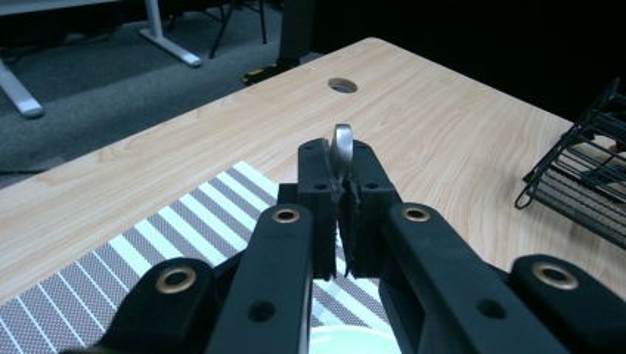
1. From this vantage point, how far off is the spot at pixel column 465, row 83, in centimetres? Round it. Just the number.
61
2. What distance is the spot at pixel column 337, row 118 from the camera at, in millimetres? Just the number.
451
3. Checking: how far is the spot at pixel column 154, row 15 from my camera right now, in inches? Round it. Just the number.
70
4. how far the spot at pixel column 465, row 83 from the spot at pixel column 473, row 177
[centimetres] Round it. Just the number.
29
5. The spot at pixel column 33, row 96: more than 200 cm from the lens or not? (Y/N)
N.
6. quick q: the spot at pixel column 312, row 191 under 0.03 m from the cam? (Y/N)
N.
